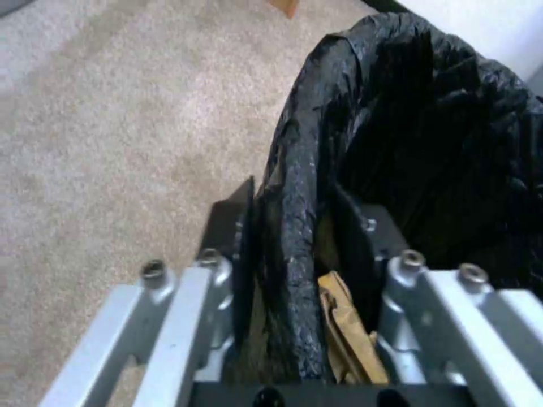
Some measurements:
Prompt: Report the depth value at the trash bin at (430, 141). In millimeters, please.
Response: about 197 millimeters

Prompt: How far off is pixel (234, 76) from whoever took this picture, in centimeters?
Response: about 54.0 centimeters

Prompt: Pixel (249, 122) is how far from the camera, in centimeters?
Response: about 49.9 centimeters

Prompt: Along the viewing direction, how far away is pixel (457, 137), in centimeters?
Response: about 19.3 centimeters

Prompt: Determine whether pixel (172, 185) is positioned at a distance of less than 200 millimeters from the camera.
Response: no

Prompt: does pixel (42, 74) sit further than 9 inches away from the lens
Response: yes

